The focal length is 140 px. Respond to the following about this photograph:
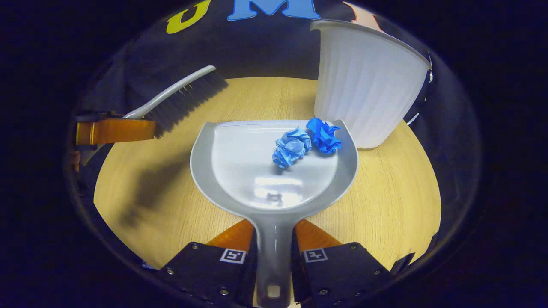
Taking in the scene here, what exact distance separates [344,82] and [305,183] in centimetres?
15.4

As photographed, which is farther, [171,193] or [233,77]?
[233,77]

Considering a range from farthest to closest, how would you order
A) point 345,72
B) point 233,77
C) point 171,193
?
point 233,77 > point 171,193 > point 345,72

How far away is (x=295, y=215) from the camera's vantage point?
0.12 metres

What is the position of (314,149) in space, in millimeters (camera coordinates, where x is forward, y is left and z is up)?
(177, -53, 11)

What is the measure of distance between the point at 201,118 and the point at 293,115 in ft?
0.67

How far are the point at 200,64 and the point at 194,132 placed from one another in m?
0.35

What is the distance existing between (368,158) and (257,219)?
8.04 inches

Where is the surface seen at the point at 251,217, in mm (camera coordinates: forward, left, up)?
(115, 21, -64)

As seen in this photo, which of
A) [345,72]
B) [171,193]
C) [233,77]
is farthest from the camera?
[233,77]

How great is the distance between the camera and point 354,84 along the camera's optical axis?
12.4 centimetres

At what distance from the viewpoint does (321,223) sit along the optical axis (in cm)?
14.4

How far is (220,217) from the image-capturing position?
0.502 feet

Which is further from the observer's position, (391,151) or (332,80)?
(391,151)

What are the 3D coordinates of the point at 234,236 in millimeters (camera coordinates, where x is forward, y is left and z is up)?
(90, 32, -72)

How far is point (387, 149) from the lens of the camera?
0.676 feet

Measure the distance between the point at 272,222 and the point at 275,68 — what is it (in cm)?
47.9

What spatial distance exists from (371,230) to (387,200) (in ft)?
0.20

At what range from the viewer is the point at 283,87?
0.35m

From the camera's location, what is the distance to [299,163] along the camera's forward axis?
6.72 inches

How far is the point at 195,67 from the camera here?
33.7cm

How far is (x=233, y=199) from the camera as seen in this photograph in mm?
146

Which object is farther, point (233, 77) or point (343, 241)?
point (233, 77)
